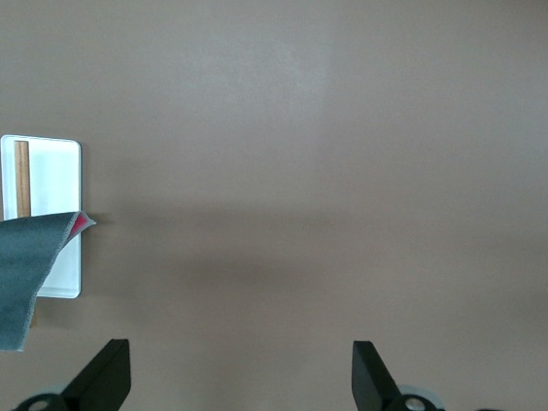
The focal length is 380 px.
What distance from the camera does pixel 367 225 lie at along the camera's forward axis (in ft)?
1.928

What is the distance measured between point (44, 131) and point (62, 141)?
0.097 ft

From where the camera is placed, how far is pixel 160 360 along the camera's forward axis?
60.6cm

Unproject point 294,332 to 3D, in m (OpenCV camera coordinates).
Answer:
(0.034, 0.208, 0.615)

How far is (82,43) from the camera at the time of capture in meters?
0.503

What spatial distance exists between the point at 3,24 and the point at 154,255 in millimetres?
372

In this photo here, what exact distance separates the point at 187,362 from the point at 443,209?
47.9cm

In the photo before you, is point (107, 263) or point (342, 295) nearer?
point (107, 263)

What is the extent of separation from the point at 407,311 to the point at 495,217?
20.5 cm

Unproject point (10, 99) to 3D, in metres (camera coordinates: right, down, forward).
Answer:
(-0.365, -0.147, 0.510)

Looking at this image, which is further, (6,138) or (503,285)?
(503,285)

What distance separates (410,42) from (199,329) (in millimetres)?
538

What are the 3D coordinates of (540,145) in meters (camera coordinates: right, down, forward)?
(0.412, -0.093, 0.584)

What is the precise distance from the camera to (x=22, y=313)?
44.6 cm

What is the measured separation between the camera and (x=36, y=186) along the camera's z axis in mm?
532

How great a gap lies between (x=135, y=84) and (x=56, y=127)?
0.420ft

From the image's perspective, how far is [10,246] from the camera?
42.4 cm

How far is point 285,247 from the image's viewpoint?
1.916 feet

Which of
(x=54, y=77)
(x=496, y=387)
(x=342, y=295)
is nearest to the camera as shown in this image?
(x=54, y=77)

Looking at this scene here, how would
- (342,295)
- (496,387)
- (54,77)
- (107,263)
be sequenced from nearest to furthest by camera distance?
1. (54,77)
2. (107,263)
3. (342,295)
4. (496,387)

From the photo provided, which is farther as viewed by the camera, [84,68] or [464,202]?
[464,202]

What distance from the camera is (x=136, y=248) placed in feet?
1.857

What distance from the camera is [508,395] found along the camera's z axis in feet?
2.208
